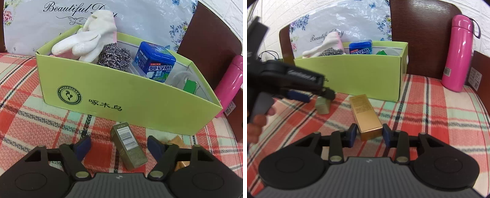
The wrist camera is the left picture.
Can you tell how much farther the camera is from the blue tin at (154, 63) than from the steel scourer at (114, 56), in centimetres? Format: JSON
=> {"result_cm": 3.3}
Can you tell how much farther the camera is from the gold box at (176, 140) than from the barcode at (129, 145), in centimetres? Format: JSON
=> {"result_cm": 2.3}
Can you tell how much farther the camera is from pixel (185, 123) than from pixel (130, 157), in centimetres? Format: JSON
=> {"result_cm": 4.8}
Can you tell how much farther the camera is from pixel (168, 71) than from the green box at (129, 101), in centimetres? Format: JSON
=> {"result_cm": 5.4}
